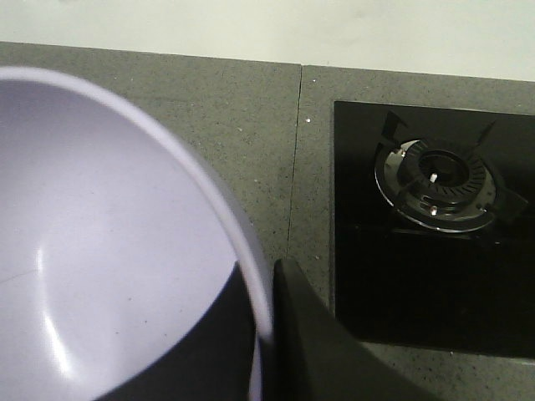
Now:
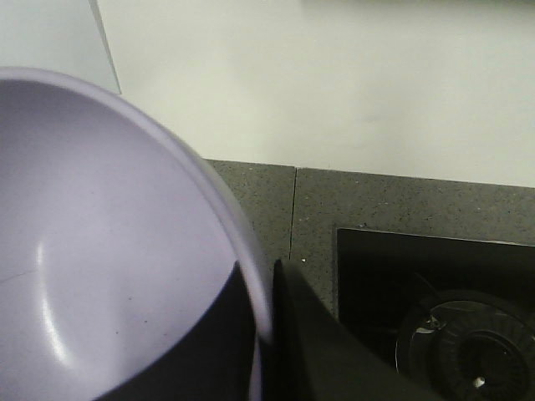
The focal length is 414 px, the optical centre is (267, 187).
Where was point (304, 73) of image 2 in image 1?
out of view
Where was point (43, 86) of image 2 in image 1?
moved
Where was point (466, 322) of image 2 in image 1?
[427, 149]
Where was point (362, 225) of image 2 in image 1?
[353, 100]
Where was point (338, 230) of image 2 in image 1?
[335, 102]
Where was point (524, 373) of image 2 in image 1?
[466, 173]
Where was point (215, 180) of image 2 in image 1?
moved
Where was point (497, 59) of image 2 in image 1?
out of view
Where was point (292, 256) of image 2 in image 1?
[299, 117]
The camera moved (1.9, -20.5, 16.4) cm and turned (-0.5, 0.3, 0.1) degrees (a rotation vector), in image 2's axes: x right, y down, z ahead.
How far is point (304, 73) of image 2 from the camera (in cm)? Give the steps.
In image 1: out of view, so can't triangulate
Estimated depth ~ 49.8 cm
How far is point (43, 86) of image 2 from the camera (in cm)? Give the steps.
In image 1: it moved, so can't triangulate
Estimated depth ~ 11.6 cm
